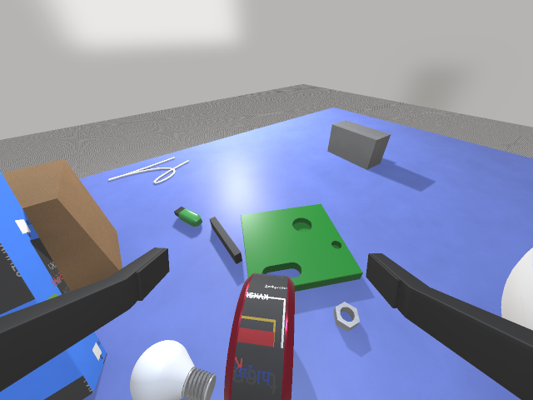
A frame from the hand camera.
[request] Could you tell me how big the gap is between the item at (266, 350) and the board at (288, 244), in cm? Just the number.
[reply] 1.3
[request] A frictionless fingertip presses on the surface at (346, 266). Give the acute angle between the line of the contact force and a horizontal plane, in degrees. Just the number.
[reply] 90
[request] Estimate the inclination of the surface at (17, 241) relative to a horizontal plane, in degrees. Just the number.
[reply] 90
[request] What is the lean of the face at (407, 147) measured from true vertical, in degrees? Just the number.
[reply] 90
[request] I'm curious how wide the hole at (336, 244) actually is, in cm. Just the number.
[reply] 1.2
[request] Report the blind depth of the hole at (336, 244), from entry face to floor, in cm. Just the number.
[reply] 0.8
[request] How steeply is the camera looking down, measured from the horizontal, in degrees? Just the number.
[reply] 39
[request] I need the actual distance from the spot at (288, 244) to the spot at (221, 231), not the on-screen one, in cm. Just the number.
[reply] 8.6
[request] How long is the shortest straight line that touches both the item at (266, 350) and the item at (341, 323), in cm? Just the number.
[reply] 4.2
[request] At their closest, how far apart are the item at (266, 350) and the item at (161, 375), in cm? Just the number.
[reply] 1.7
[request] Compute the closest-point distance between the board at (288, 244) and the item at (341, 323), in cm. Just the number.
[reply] 2.3
